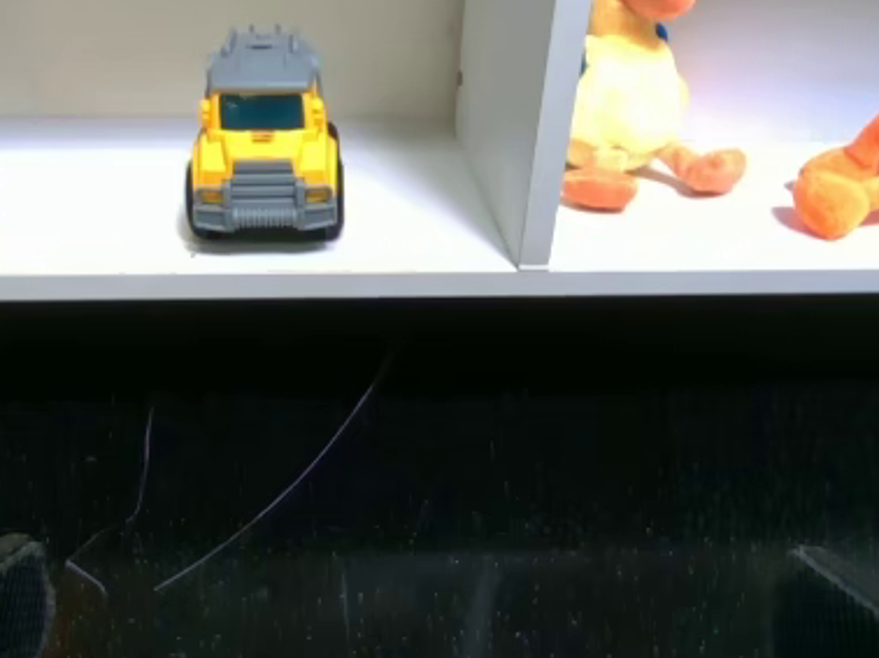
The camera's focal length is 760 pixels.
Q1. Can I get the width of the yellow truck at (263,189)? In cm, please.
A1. 5.1 cm

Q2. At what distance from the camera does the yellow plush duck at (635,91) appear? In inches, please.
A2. 13.2 in

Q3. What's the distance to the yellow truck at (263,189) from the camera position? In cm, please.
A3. 28.2 cm

